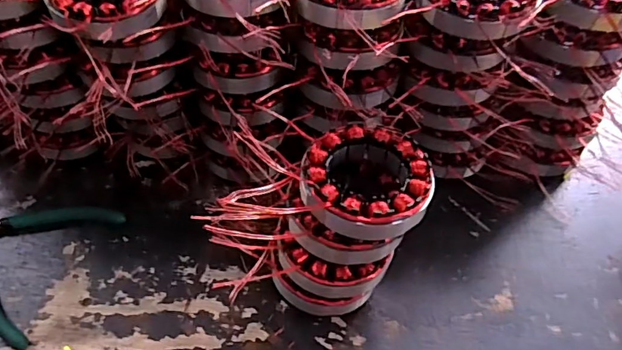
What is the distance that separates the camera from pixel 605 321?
0.40 meters

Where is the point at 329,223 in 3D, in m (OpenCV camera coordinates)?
(0.011, 0.032, 0.313)

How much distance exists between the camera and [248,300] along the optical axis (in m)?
0.39

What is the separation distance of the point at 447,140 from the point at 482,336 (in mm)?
172

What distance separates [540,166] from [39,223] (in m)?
0.47

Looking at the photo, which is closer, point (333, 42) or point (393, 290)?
point (333, 42)

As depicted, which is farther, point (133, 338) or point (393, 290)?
point (393, 290)

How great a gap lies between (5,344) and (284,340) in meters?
0.21

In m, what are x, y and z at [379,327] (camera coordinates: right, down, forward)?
(0.053, 0.120, 0.383)

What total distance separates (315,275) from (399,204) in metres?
0.08

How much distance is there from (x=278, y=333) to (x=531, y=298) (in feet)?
0.69

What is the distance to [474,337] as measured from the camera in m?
0.39

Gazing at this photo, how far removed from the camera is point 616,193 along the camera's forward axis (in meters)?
0.48

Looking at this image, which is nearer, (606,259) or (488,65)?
(488,65)

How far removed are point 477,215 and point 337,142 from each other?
0.626 ft

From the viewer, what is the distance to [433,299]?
40.3 centimetres

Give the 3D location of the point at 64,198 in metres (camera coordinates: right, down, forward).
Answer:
(-0.234, 0.022, 0.433)

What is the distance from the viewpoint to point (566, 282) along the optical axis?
42.2cm

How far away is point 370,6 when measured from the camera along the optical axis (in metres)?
0.35

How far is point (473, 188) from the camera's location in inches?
18.60

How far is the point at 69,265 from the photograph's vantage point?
393 millimetres
